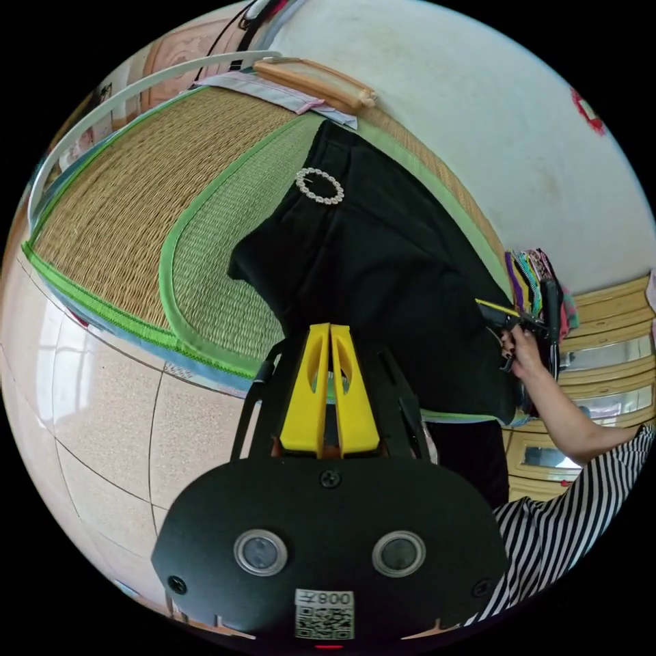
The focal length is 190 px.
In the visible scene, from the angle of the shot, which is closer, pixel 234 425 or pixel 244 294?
pixel 244 294

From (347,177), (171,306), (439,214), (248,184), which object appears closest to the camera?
(171,306)

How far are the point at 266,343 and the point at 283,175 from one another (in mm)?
285

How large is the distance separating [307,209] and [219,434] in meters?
0.924

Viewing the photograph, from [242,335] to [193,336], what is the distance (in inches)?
2.20

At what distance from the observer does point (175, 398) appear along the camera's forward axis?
0.654 metres

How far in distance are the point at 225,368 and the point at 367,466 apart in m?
0.194

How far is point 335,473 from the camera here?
0.049 meters

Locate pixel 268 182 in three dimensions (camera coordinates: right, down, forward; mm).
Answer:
(-99, -242, 241)

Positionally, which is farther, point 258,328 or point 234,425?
point 234,425

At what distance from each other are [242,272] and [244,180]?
173 millimetres

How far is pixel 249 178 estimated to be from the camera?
22.6 cm

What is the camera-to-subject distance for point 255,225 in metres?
0.223

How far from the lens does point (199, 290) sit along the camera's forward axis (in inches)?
7.10

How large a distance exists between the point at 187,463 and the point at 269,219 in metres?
1.033

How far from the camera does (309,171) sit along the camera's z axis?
0.896 feet

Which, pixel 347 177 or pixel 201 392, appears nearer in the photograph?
pixel 347 177

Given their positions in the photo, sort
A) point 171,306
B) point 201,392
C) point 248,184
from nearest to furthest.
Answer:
point 171,306, point 248,184, point 201,392

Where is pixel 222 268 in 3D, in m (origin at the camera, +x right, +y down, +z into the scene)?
(-0.127, -0.077, 0.196)

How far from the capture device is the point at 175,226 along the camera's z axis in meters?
0.171

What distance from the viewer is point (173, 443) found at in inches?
23.94

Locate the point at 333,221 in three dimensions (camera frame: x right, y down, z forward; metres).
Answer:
(0.003, -0.183, 0.279)

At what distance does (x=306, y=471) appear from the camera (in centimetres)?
4.9
